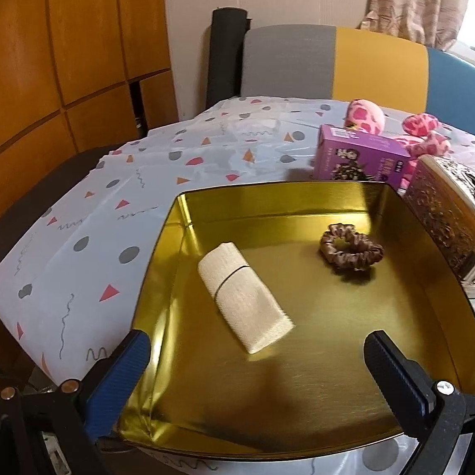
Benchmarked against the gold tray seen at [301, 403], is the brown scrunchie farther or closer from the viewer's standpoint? farther
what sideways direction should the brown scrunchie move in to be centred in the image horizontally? left
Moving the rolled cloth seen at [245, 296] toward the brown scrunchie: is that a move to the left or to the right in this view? right
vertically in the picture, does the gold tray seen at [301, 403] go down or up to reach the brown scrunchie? up
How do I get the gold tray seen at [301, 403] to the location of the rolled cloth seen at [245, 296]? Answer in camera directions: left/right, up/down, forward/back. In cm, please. left: 4 cm, up: 8 cm and forward: 3 cm
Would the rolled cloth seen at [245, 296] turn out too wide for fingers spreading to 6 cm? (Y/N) N
